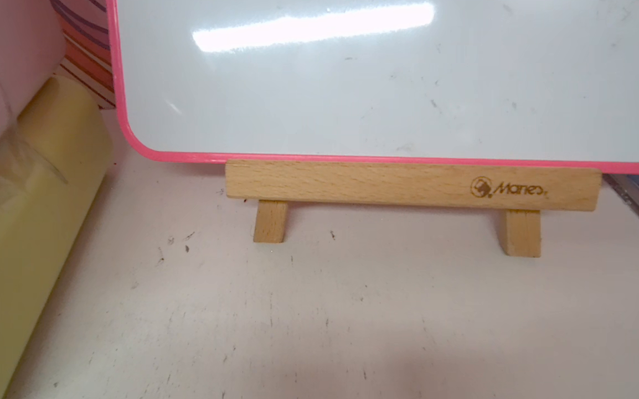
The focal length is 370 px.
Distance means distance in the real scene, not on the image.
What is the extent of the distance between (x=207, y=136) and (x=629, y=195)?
0.939ft

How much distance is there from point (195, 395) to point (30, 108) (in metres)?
0.18

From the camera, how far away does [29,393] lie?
6.69 inches

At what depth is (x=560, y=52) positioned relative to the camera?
0.20 m

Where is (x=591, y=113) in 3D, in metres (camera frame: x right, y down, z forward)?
(0.147, -0.043, 0.209)

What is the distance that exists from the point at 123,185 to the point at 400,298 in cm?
21.2

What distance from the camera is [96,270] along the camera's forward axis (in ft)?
0.72

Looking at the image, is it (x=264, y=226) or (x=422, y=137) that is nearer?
(x=422, y=137)

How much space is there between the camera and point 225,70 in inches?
8.32

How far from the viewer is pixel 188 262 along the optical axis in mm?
223

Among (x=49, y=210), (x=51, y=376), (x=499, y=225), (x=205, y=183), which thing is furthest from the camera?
(x=205, y=183)

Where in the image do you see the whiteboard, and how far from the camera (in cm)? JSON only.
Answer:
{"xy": [424, 30], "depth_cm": 20.7}

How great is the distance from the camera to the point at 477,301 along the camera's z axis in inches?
7.99

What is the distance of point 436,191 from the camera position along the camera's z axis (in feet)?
0.70

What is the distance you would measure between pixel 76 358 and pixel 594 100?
30.0 centimetres

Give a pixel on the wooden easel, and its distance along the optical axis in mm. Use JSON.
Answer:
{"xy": [413, 185], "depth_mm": 211}

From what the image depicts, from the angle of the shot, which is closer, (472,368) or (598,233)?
(472,368)

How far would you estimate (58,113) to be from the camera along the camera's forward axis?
0.23m

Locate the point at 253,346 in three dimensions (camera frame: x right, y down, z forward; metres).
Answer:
(-0.034, 0.070, 0.187)
